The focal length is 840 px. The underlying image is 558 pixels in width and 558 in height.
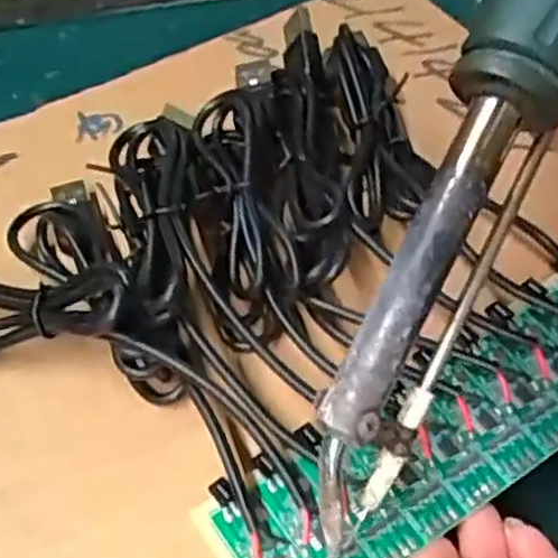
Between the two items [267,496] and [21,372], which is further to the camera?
[21,372]

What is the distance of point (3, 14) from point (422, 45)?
0.669ft

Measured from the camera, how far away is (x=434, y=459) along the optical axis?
21.6 centimetres

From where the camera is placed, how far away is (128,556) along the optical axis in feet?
0.68

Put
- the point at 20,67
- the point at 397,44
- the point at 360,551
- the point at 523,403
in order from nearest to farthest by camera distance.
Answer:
1. the point at 360,551
2. the point at 523,403
3. the point at 397,44
4. the point at 20,67

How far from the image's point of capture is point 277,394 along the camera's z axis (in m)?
0.23

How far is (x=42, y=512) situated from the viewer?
21.7 centimetres

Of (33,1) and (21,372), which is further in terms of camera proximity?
(33,1)

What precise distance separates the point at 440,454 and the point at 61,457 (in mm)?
102

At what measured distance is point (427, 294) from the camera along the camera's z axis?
0.606ft

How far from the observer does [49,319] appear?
22.7 cm

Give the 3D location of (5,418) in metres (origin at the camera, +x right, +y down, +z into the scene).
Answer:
(-0.077, 0.039, 0.233)

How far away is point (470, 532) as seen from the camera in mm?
207

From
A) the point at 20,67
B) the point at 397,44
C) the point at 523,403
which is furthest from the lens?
the point at 20,67

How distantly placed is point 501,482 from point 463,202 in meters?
0.07

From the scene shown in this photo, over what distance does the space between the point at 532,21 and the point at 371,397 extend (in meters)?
0.09

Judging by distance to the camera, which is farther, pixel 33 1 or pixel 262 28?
pixel 33 1

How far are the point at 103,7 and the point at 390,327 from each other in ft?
0.96

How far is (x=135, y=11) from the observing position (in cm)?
41.8

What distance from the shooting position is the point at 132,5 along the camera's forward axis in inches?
16.40

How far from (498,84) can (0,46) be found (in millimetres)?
293

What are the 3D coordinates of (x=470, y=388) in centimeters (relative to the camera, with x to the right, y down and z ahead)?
(5.2, 3.0, 22.6)

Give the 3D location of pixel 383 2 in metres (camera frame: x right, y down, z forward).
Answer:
(0.044, -0.114, 0.355)
